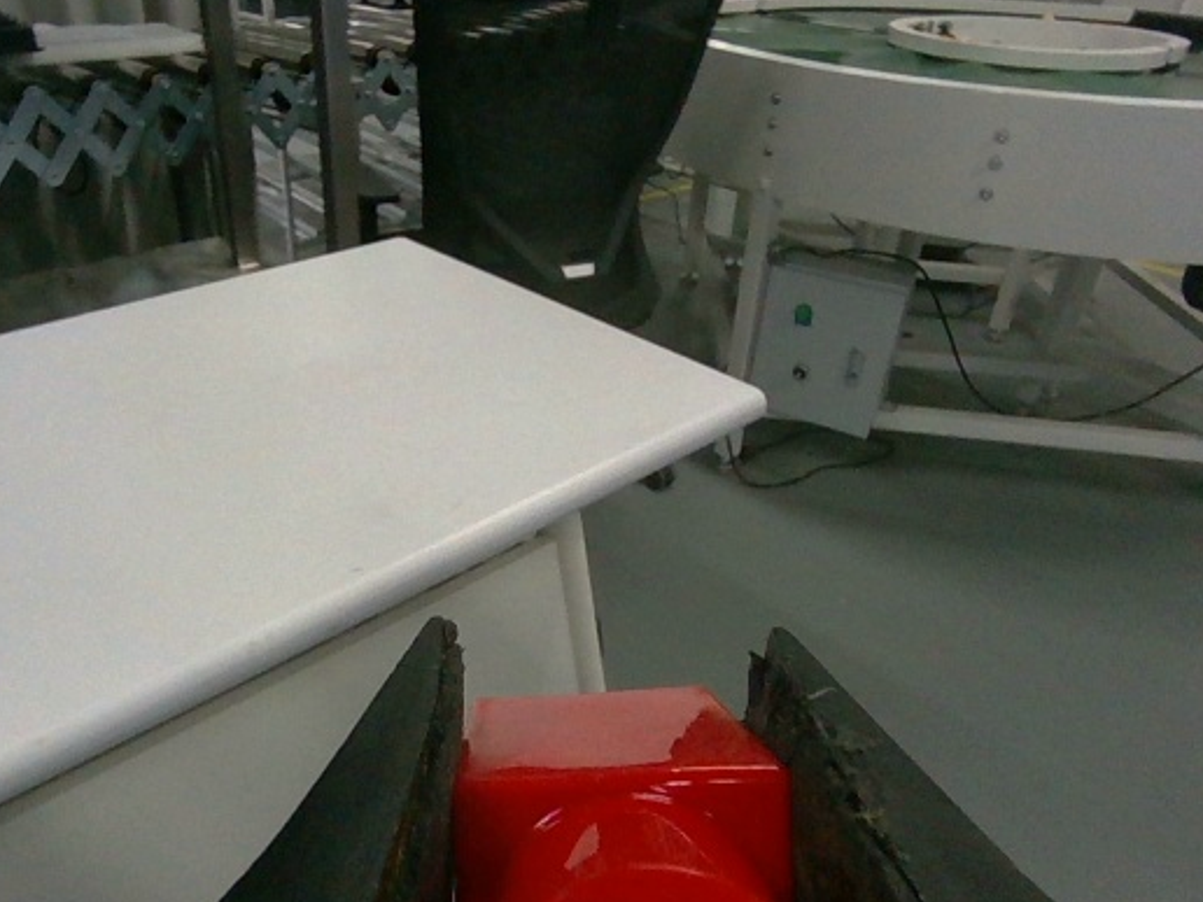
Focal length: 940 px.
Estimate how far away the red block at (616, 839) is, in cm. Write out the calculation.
Physical span ≈ 3.0 cm
Endpoints: (455, 839), (791, 839)
Span in pixels = 791 - 455 = 336 px
Depth = focal length × physical span / span in pixels = 940 × 3.0 / 336 = 8.4 cm
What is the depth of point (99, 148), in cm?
172.6
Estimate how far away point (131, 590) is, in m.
0.511
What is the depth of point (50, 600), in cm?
50.2
